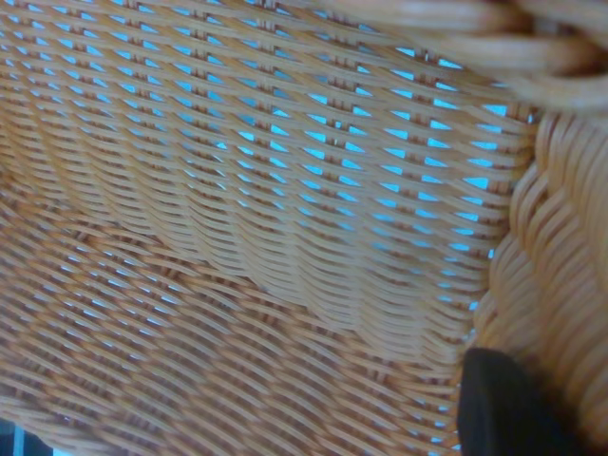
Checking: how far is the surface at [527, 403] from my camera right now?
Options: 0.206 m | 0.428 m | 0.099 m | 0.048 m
0.099 m
